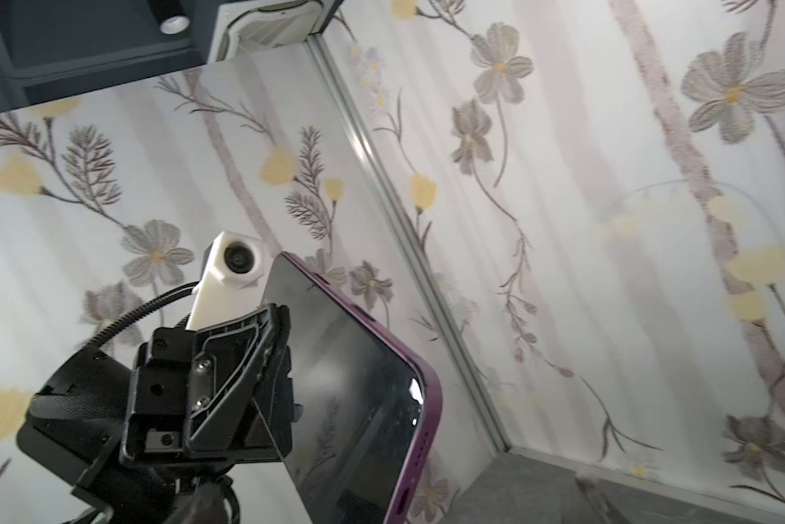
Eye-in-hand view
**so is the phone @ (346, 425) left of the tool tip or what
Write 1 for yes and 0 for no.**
1

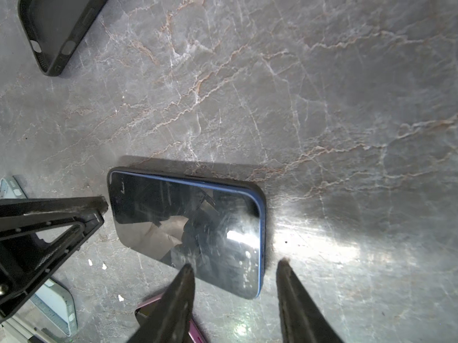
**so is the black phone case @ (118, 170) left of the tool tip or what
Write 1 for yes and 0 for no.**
1

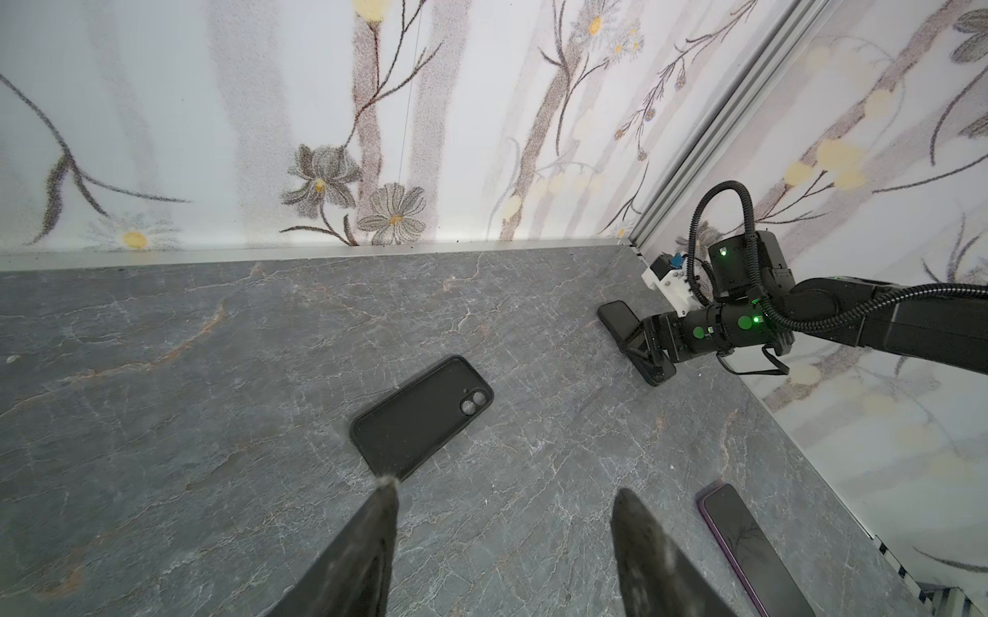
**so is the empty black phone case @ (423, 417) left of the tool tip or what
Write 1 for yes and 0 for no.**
1

